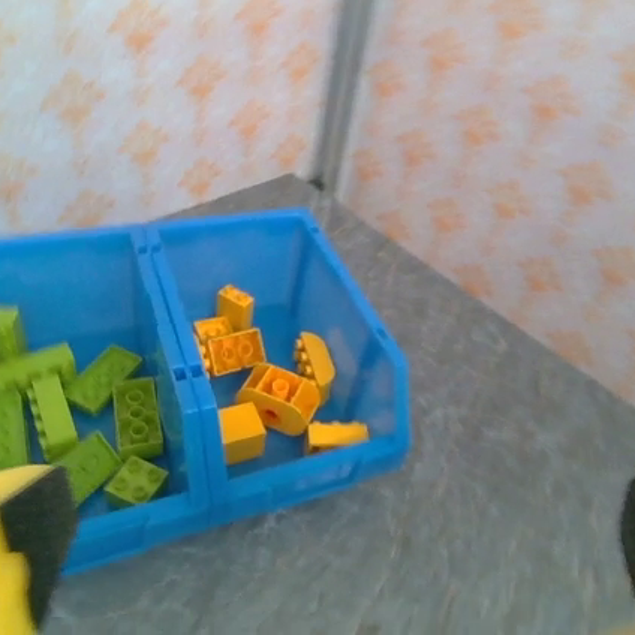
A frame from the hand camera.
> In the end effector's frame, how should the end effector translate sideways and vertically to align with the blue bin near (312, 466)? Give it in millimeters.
26 mm left; 229 mm down
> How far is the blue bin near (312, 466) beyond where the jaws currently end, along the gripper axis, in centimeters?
About 24.6 cm
